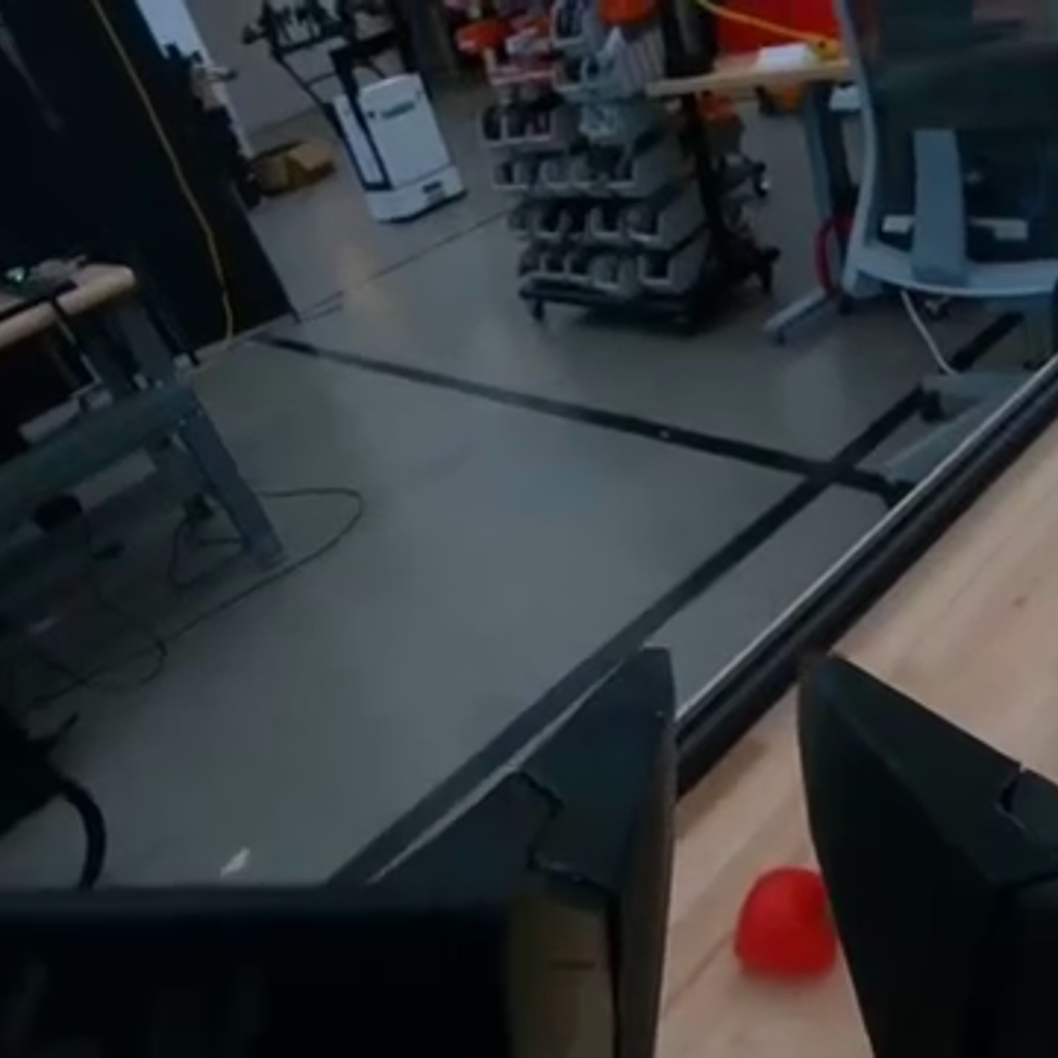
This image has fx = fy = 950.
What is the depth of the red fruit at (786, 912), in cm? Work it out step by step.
Actual size: about 3.7 cm
Endpoints: (786, 868), (786, 977)
Size in pixels = 977 - 868 = 109 px
Depth = focal length * actual size / size in pixels = 950 * 3.7 / 109 = 32.2 cm
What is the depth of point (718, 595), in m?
2.026
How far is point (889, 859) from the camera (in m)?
0.078
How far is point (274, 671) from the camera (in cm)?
222.8
